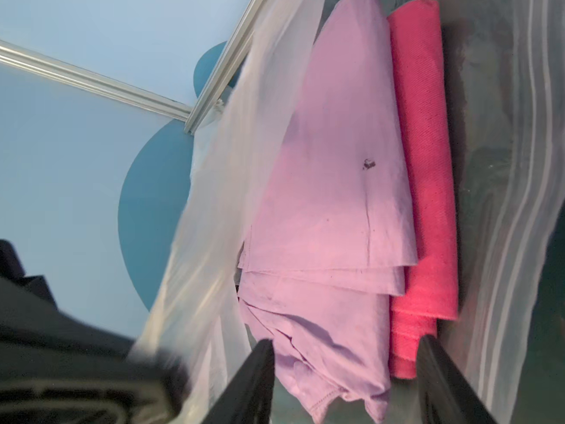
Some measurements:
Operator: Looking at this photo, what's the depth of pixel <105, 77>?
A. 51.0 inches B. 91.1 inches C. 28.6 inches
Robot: C. 28.6 inches
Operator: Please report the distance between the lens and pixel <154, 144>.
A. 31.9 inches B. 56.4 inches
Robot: A. 31.9 inches
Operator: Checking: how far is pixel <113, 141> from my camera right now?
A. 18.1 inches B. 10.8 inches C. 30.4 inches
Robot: C. 30.4 inches
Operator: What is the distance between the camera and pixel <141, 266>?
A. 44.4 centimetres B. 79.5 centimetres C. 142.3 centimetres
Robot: B. 79.5 centimetres
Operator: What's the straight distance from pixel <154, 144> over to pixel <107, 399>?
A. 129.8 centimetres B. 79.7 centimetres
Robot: B. 79.7 centimetres
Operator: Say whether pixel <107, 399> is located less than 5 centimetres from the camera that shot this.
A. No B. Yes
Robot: A. No
